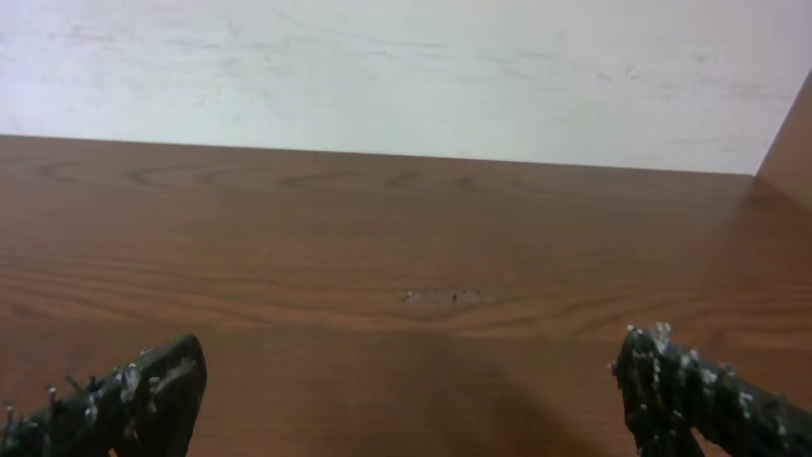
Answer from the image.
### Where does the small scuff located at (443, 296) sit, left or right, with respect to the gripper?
Going by the photo, right.

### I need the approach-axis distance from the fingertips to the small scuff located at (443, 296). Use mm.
227 mm forward.

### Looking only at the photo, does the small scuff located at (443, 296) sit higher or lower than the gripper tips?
In the photo, the small scuff located at (443, 296) appears higher than the gripper tips.

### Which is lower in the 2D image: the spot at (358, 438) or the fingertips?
In the 2D image, the spot at (358, 438) appears lower than the fingertips.

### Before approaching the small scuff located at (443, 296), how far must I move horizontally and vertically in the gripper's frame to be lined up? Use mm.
Move the gripper 34 mm right and 131 mm down.

